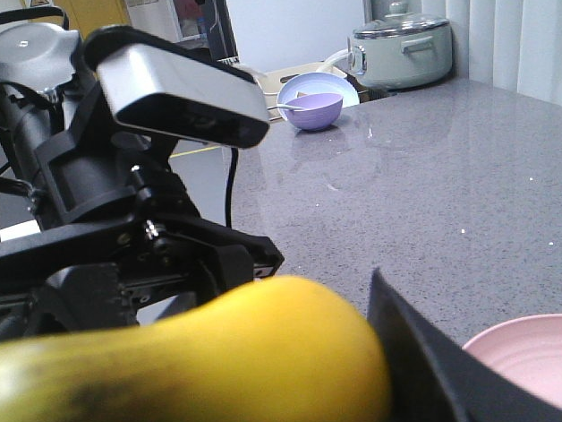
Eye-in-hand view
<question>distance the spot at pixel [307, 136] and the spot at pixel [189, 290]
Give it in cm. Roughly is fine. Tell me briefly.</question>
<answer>approx 72 centimeters</answer>
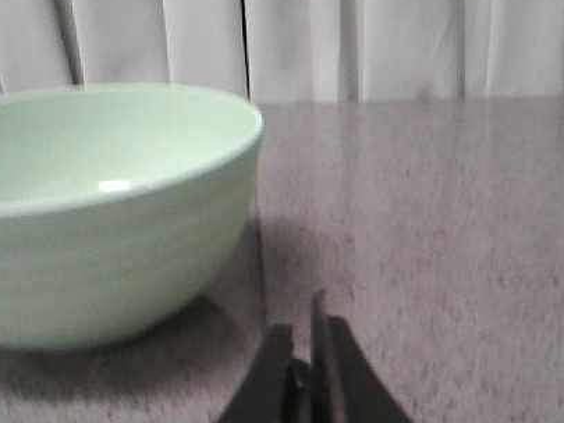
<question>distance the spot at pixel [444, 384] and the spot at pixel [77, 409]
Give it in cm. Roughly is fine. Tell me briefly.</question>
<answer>approx 16 centimeters</answer>
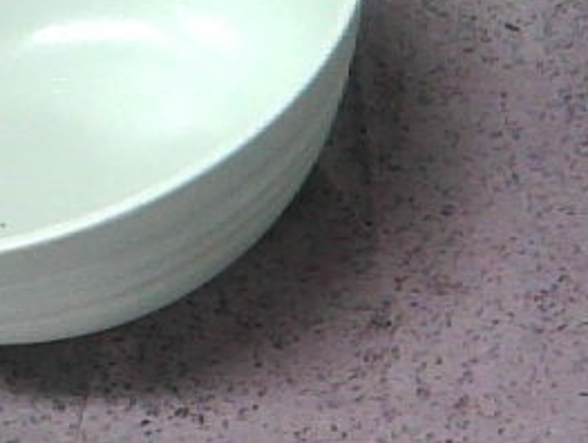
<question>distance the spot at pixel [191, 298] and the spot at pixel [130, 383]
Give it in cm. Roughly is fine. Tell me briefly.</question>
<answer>approx 3 centimeters</answer>
